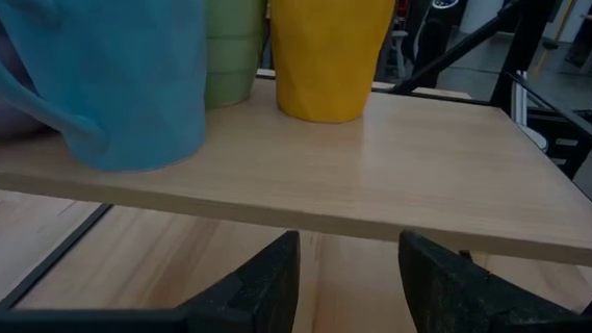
To reach the handle near [77, 128] in this image, which way should the blue mug near [111, 52] go vertically?
down
Which lateral direction should the handle near [77, 128] be displaced in so that it is horizontally centred in the frame, the camera remaining stationary?
right
Sideways direction to move the gripper away from the blue mug near [111, 52]?
right
